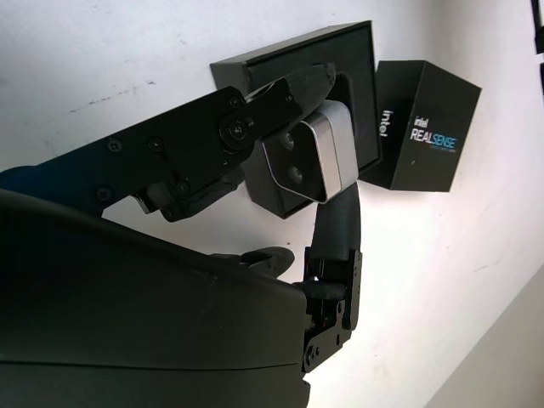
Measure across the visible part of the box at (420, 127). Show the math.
Real span ≈ 9.3 cm
Edges: (411, 190), (431, 64)
Apparent span = √((431 - 411)² + (190 - 64)²) = 128 px
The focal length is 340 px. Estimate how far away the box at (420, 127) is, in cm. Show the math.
Distance from the camera = focal length × real span / apparent span = 340 × 9.3 / 128 = 24.7 cm
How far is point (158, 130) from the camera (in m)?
0.073
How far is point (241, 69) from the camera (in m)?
0.154
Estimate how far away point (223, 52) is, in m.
0.185
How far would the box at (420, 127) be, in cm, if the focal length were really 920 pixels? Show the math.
Distance from the camera = focal length × real span / apparent span = 920 × 9.3 / 128 = 66.8 cm
